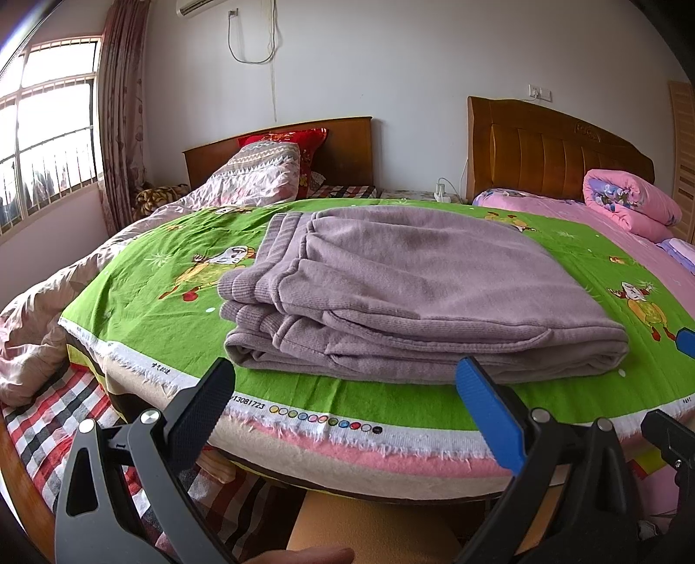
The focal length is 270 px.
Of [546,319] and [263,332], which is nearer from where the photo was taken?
[546,319]

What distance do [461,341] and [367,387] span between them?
6.6 centimetres

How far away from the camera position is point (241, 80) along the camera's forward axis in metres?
1.366

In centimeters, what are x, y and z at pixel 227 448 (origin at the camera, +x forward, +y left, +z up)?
(14.3, 7.9, -10.8)

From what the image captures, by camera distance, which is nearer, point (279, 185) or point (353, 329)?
point (353, 329)

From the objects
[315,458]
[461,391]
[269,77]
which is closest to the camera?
[461,391]

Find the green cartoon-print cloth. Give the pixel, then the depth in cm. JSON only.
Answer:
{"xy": [143, 260], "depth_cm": 37.0}

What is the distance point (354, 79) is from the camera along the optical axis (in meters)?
1.291

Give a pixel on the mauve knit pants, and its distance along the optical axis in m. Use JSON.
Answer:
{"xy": [417, 286], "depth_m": 0.180}

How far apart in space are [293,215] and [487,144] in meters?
1.490

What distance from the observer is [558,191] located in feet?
3.923

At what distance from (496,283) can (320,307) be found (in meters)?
0.124

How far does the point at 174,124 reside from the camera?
155.9cm

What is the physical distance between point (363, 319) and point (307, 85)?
1799mm

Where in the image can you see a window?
(48, 130)

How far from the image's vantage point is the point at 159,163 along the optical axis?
175.8 centimetres

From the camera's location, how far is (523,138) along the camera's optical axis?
1.145 metres

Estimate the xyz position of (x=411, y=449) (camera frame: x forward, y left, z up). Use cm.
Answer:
(12.3, -3.5, -8.8)

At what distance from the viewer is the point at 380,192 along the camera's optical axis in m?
1.565

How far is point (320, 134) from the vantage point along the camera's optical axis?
1455mm
